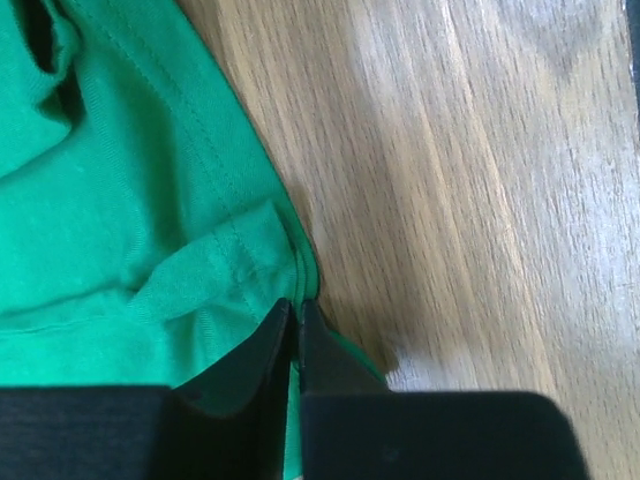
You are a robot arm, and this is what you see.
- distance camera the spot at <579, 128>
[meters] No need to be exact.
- 0.12 m.
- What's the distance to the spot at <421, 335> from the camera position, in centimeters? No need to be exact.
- 14 cm.
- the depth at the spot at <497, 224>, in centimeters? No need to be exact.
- 13 cm.
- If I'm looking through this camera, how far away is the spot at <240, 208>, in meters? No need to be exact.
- 0.15 m.
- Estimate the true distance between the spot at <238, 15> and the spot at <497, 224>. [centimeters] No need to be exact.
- 10 cm.
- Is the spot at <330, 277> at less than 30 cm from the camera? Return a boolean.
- True
